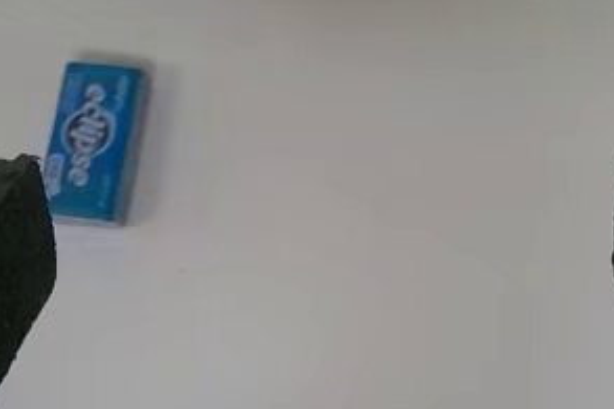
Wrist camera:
The blue box at column 91, row 147 is approximately 40 millimeters in width.
From the lens, the blue box at column 91, row 147 is about 390 millimeters away.
A ruler laid along the blue box at column 91, row 147 would read about 76 millimeters.
